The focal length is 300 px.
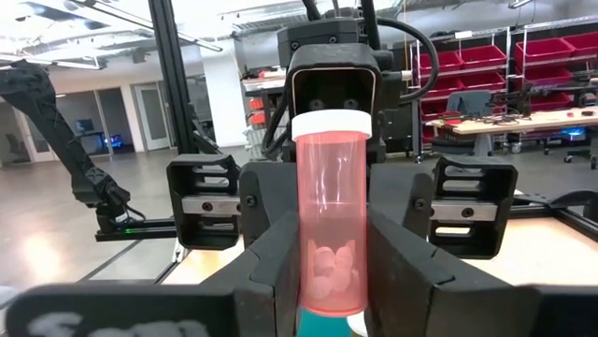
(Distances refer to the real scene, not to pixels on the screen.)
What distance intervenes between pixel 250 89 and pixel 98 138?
4107 millimetres

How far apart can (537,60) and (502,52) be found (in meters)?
0.391

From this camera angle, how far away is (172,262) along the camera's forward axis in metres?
0.580

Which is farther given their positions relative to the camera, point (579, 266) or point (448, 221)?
point (579, 266)

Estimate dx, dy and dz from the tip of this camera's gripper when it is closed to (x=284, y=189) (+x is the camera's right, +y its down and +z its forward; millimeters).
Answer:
(-18, -9, 34)

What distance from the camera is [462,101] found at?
3106mm

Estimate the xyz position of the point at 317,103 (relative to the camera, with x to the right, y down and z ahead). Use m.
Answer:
(0.009, -0.036, 0.164)

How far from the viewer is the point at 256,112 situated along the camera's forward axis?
2.716 meters

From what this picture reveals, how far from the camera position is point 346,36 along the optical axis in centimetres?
20.9

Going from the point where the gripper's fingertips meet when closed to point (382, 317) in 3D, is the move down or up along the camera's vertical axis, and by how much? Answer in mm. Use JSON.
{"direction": "down", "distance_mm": 23}

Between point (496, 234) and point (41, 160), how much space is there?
23.295 feet

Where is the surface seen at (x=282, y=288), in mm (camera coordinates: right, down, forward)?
(-4, 26, 67)

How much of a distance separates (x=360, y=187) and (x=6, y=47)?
20.715 ft

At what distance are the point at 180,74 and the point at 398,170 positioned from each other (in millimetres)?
583

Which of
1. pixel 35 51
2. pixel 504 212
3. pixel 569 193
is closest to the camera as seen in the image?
pixel 504 212

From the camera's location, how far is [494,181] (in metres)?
0.153

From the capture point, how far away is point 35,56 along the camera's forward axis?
4691 millimetres

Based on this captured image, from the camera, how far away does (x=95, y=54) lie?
193.36 inches

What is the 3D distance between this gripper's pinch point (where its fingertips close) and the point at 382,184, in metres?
0.042

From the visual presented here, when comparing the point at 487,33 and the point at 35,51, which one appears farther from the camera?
the point at 35,51

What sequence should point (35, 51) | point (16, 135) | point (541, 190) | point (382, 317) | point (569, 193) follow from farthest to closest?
1. point (16, 135)
2. point (35, 51)
3. point (541, 190)
4. point (569, 193)
5. point (382, 317)

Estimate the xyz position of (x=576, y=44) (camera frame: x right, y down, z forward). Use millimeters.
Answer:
(3266, -1480, 3553)

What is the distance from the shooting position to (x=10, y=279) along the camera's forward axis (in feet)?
7.787

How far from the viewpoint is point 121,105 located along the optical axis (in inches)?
205.73

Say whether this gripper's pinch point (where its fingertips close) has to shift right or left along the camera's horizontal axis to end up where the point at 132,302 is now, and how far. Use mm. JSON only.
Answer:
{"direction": "left", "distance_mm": 30}

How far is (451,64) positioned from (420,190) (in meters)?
4.269

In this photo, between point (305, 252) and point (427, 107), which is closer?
point (305, 252)
